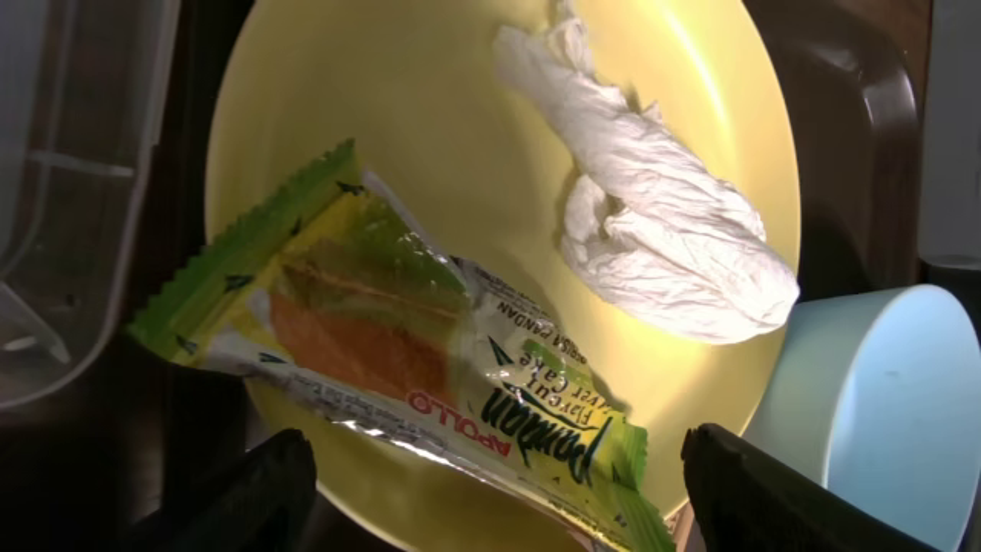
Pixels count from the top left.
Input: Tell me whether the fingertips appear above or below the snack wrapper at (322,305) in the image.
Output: below
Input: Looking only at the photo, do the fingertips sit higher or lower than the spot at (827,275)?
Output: lower
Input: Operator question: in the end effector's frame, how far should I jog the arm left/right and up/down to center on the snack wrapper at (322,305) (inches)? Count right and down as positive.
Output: -1.3, -0.9
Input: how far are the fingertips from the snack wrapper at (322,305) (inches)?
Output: 1.7
